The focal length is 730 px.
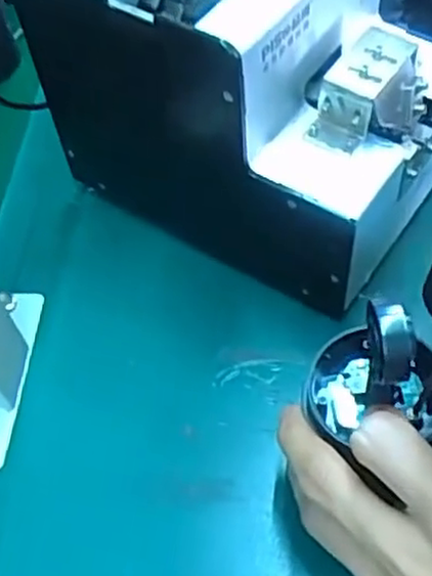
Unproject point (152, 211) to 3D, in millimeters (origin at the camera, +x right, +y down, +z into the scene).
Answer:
(-35, -42, 402)

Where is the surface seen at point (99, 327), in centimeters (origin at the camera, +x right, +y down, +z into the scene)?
(-6.5, 2.3, 40.9)

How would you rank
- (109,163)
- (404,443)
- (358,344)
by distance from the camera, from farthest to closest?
1. (109,163)
2. (358,344)
3. (404,443)

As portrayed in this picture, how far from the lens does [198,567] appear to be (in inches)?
15.57

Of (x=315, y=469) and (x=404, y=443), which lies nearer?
(x=404, y=443)

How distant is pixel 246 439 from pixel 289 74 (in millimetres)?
200

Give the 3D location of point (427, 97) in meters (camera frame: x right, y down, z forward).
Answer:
(0.100, -0.090, 0.347)

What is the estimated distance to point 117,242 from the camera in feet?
1.329

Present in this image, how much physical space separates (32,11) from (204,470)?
9.96 inches

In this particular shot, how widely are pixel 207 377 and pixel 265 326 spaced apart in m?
0.046

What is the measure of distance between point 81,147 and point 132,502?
19.9 cm

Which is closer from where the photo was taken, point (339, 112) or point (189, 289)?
point (339, 112)

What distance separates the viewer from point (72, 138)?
1.311ft

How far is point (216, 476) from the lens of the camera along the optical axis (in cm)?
41.1

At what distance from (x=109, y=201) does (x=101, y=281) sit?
5.2 centimetres

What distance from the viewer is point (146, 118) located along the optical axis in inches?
13.55

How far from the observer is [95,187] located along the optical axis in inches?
16.63

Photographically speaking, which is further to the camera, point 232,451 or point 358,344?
point 232,451

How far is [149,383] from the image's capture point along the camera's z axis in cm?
41.3

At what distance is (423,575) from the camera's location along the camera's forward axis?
22.5cm

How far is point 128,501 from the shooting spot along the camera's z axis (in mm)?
405

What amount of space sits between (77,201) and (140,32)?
0.490 ft

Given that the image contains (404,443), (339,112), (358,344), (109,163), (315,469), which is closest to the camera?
(404,443)
